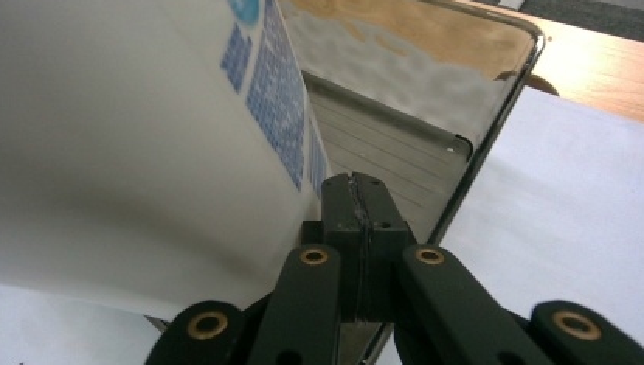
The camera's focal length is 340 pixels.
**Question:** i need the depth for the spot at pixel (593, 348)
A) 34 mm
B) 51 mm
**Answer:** B)

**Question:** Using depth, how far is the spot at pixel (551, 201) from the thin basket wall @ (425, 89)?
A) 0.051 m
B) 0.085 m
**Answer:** B)

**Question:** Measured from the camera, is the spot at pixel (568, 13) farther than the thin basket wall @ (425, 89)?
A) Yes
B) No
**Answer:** A)

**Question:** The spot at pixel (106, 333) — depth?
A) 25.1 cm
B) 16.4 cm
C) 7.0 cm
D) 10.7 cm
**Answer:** B)

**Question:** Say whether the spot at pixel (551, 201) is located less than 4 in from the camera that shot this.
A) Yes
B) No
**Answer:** B)

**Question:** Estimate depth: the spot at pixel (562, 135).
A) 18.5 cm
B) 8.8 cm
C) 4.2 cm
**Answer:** A)

